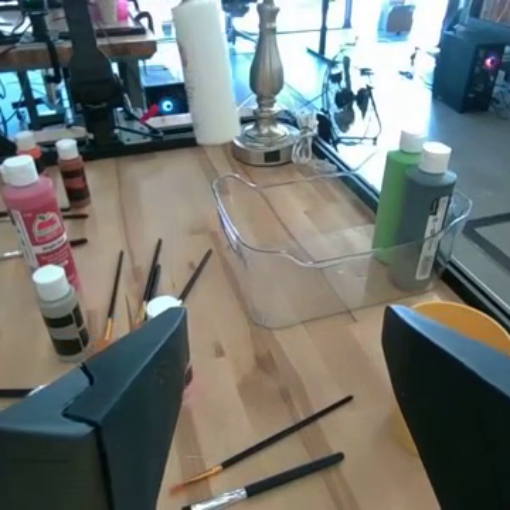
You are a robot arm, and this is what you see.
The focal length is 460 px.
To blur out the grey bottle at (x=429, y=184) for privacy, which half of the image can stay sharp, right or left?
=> left
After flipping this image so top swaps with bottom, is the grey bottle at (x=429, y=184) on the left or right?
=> right
